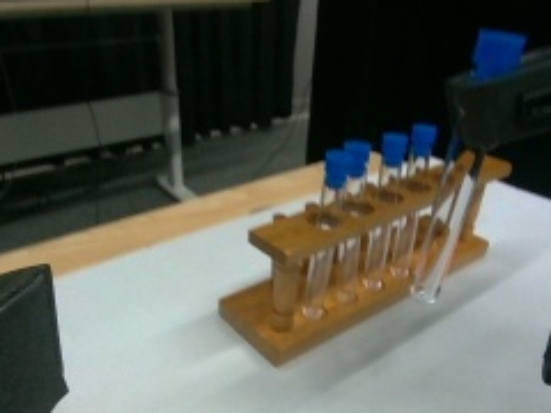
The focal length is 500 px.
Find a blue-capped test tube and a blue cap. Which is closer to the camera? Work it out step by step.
Blue-capped test tube: at (338, 168), depth ≈ 29.1 cm
Blue cap: at (499, 47), depth ≈ 17.4 cm
Comparison: 17.4 < 29.1
Closer: blue cap
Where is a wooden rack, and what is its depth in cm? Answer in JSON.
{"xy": [260, 310], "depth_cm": 34.7}
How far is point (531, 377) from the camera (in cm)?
31.8
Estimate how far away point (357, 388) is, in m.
0.31
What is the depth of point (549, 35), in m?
0.92
